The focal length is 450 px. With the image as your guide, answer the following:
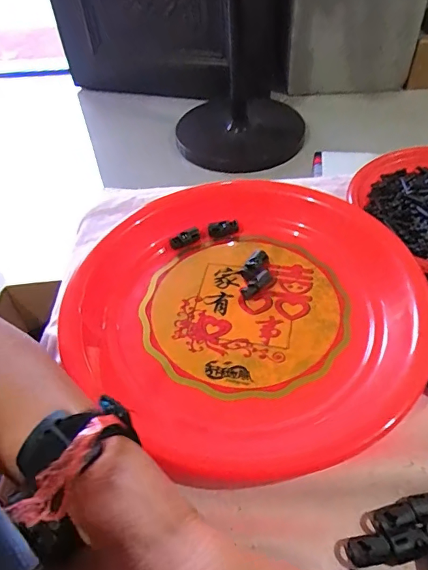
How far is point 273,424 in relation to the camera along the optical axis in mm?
288

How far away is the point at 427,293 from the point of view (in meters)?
0.318

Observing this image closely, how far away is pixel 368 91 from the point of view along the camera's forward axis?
60.36 inches

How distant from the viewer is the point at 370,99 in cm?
149.3

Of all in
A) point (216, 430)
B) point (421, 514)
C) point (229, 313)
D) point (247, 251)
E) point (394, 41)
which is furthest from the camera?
point (394, 41)

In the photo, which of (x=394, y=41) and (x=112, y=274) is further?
(x=394, y=41)

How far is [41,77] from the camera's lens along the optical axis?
1.760 metres

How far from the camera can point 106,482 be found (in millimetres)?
199

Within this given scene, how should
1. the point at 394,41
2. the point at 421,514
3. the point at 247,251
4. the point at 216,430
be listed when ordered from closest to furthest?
the point at 421,514 < the point at 216,430 < the point at 247,251 < the point at 394,41

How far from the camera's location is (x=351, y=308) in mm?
351

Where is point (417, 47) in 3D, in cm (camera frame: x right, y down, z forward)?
(63.4, -73.9, 140.7)

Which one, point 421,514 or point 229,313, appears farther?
point 229,313

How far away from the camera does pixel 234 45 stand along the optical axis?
3.860 feet

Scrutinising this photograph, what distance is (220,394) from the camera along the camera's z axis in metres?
0.305

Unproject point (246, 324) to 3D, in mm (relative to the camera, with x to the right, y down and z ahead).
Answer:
(24, 29, 337)

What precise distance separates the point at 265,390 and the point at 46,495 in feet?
0.499

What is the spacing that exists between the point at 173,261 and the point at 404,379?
0.203m

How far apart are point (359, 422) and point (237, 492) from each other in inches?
3.25

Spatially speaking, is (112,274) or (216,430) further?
(112,274)

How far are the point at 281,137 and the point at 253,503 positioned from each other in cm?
139.2

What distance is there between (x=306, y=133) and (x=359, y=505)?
1.274 meters

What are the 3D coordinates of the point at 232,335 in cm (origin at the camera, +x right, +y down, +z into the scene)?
(1.4, 3.7, 33.1)

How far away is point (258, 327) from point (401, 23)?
1.436 meters
